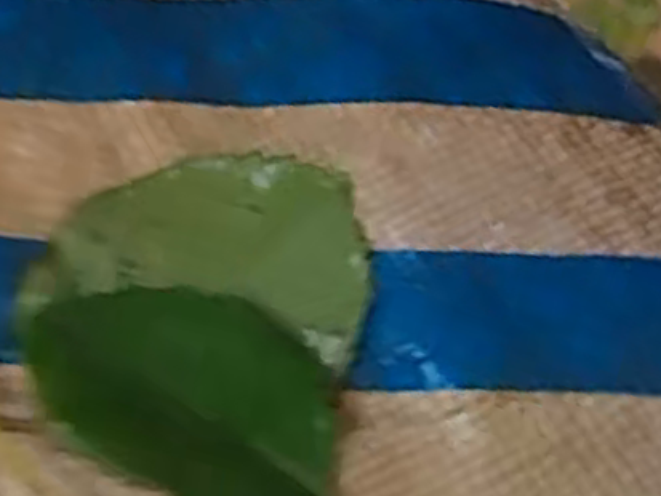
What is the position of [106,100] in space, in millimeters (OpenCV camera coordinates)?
(-34, -23, 170)

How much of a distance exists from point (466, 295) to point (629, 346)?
22 mm

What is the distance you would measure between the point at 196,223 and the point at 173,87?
0.024 m

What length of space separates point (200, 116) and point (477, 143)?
0.135 ft

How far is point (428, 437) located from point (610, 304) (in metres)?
0.031

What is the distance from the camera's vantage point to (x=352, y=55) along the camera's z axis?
0.176 m

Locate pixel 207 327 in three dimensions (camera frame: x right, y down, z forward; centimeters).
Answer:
(-1.7, 1.1, 15.2)

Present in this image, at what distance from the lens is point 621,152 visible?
171 millimetres

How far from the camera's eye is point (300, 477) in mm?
139

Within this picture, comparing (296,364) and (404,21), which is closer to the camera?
(296,364)

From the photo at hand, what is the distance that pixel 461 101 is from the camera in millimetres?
172

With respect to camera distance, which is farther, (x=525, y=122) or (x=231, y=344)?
(x=525, y=122)

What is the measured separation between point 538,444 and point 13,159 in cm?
8.5

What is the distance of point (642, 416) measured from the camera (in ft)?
0.487

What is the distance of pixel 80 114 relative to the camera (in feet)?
0.553

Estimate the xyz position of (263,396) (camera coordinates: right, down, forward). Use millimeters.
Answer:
(-9, 20, 146)

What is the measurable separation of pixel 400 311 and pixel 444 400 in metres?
0.014

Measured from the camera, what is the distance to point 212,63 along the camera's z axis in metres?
0.175

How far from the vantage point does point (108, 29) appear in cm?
17.7

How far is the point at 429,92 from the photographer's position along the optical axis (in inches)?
6.81
